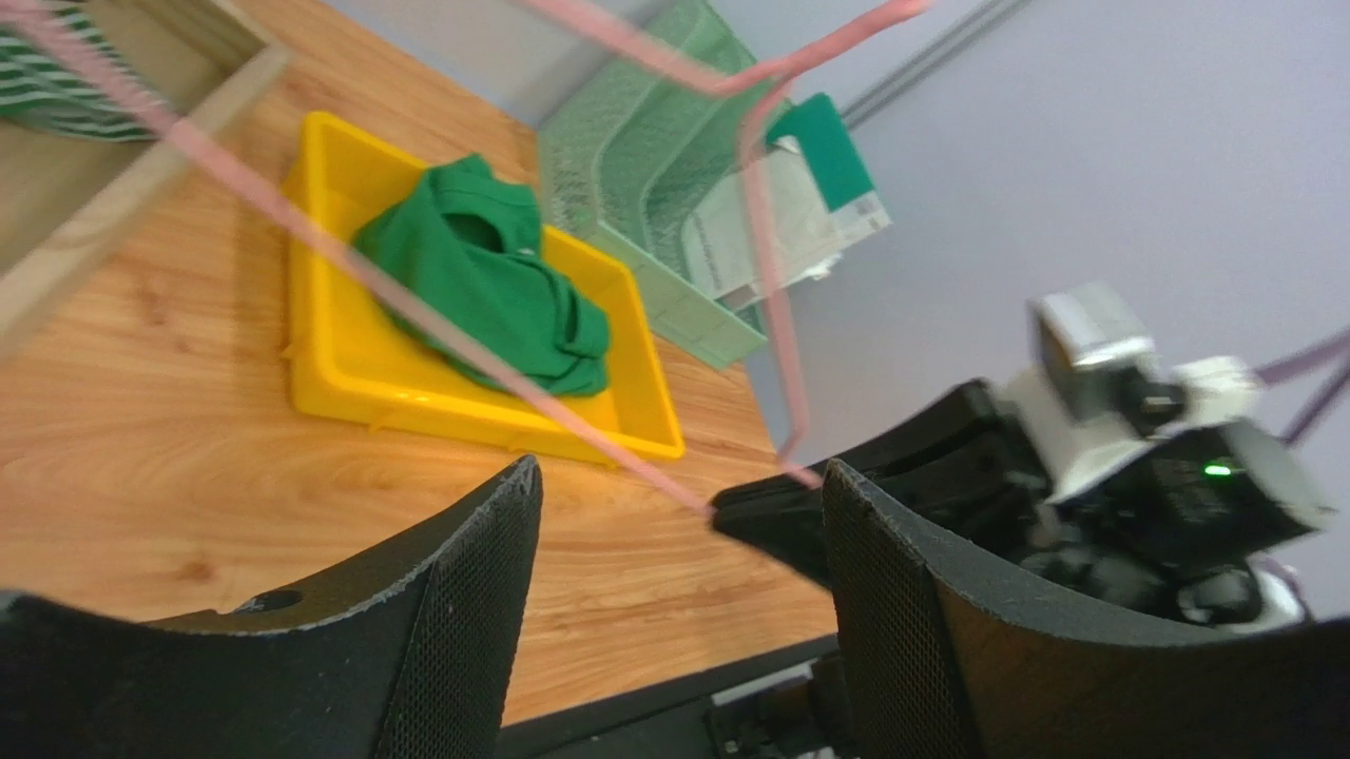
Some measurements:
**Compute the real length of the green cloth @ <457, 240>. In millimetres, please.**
235

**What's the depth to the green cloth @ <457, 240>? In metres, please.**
0.554

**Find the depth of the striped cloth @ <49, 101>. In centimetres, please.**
38.8

